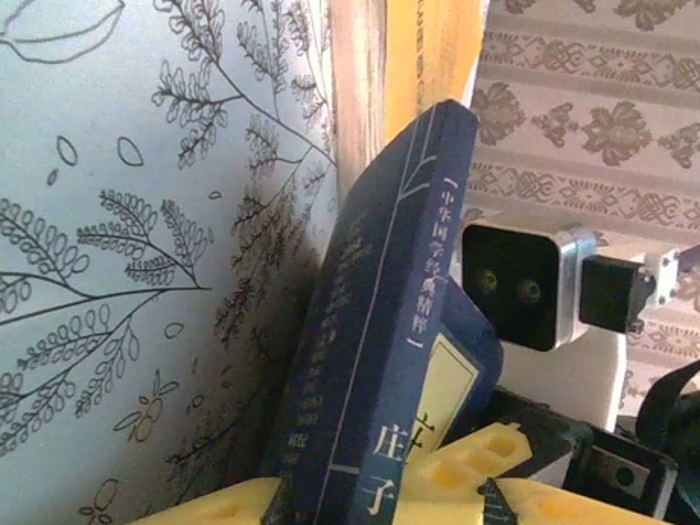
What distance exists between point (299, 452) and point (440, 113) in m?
0.068

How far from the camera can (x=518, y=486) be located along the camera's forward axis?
8.3 centimetres

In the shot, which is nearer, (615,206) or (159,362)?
(159,362)

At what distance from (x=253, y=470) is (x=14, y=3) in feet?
0.458

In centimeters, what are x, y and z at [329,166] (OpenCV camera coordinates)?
(-0.6, -3.0, 18.7)

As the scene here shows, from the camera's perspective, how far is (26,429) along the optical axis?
0.264 feet

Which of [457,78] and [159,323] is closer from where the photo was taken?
[159,323]

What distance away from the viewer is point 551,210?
0.664 metres

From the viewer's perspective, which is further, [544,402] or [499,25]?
[499,25]

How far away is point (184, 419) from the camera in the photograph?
0.409 ft

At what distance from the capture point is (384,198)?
0.397 ft

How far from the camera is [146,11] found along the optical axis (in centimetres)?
8.8

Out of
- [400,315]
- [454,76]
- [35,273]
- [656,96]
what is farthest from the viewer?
[656,96]

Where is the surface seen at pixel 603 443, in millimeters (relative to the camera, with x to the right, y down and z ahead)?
(82, 58, 184)

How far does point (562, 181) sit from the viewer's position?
655 millimetres

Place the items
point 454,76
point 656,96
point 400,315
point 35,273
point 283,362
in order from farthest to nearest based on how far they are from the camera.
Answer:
point 656,96
point 454,76
point 283,362
point 400,315
point 35,273

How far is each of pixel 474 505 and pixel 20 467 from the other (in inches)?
3.97

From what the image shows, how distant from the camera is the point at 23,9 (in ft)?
0.223

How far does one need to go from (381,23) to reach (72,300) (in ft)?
0.365

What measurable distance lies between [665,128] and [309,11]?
592 millimetres

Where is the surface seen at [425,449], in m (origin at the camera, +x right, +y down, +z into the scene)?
(0.023, 0.058, 0.180)

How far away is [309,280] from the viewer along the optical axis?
19.1 centimetres
